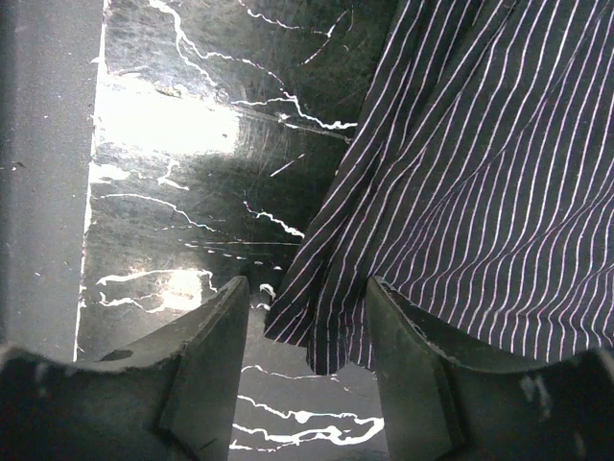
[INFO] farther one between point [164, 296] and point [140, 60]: point [164, 296]
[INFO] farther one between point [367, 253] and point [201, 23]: point [367, 253]
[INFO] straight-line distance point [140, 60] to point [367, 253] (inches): 4.1
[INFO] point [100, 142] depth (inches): 5.1
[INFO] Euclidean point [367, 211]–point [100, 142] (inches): 3.9
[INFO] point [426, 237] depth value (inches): 5.9
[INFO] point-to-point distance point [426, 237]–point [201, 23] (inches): 4.4
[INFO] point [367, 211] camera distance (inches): 5.6
